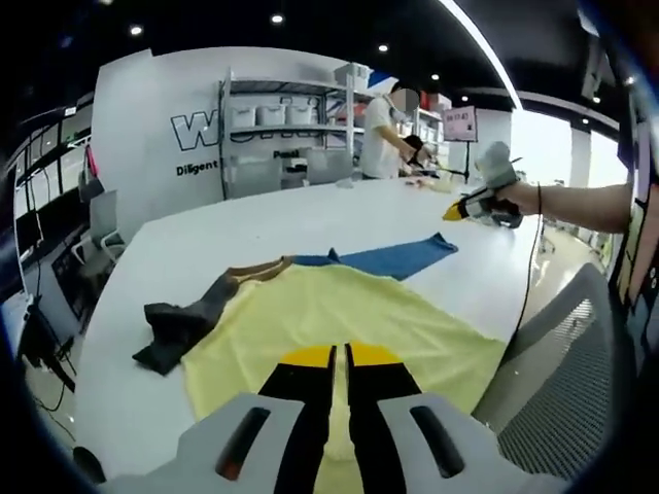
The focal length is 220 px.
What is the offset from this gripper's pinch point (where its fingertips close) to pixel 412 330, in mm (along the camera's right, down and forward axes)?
(108, 65, 146)

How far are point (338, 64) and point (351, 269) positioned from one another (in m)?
3.658

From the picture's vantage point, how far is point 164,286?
346 millimetres

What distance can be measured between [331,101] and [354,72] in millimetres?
678

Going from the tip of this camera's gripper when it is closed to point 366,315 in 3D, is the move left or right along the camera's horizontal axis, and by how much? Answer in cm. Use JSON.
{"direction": "right", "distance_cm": 4.7}

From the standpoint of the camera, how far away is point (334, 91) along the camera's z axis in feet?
7.835

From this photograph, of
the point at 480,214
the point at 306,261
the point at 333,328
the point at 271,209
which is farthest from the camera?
the point at 271,209

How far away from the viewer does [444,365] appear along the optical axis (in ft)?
0.695

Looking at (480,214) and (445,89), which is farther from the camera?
(445,89)

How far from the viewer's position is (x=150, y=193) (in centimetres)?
177.5

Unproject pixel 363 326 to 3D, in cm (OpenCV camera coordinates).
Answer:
(4.0, 11.0, 28.4)

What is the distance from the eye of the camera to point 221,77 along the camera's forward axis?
1.797 meters

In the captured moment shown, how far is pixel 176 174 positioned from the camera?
1944 millimetres

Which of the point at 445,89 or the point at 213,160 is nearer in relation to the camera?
the point at 213,160

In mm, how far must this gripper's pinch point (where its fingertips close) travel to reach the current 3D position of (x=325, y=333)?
161

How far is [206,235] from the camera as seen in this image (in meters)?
0.592

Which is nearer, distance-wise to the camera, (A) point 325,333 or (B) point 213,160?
(A) point 325,333

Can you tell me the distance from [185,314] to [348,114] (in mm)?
2750

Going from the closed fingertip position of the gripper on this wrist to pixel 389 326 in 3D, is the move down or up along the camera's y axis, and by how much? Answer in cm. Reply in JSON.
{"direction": "down", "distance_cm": 6.0}

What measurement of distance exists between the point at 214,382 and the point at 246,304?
0.473ft

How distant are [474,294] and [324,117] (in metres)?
3.223

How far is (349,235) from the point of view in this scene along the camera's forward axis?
581mm

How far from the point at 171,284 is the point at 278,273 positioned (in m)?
0.238

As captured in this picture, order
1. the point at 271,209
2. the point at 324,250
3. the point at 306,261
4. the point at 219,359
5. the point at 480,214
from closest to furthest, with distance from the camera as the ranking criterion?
1. the point at 219,359
2. the point at 480,214
3. the point at 306,261
4. the point at 324,250
5. the point at 271,209

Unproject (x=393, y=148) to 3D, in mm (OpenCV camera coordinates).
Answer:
(444, -739, 1495)

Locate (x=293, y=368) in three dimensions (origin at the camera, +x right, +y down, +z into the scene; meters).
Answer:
(-0.017, 0.052, 0.081)

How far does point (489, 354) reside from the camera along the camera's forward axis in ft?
0.694
